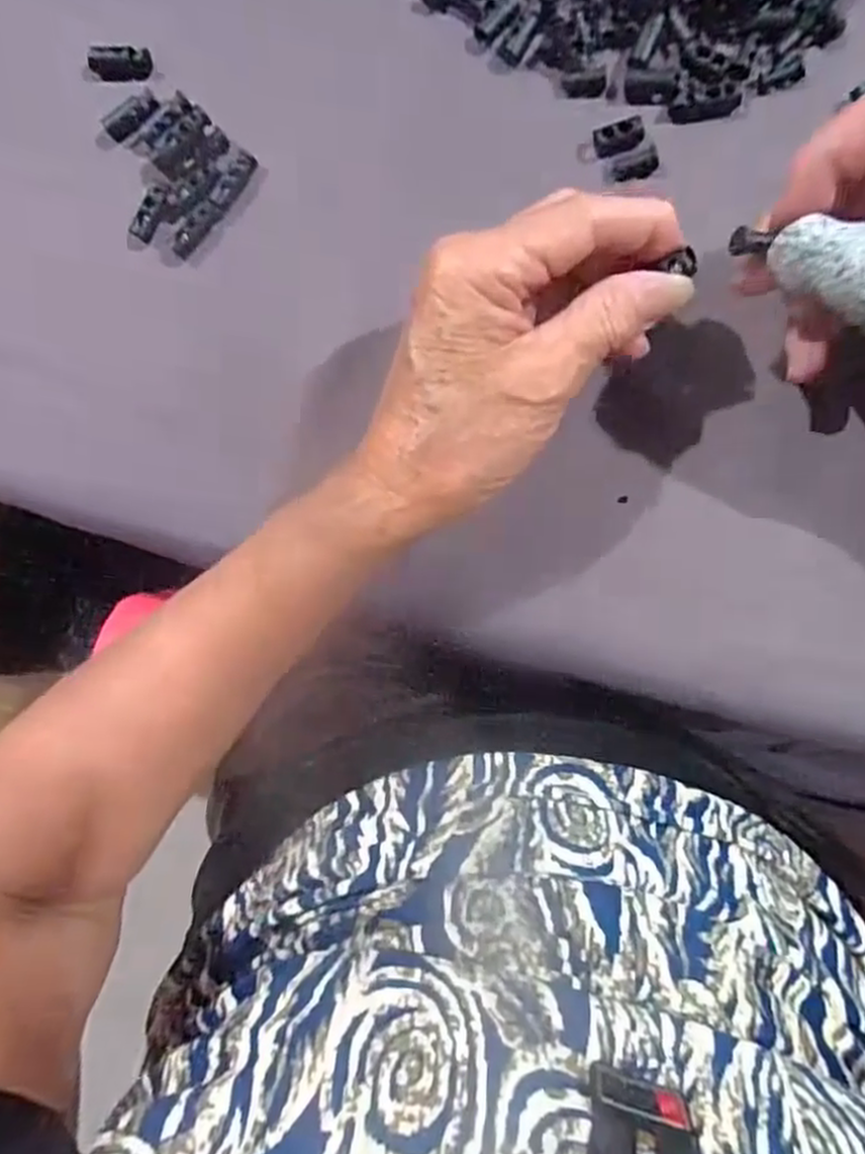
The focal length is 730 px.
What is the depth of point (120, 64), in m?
0.296
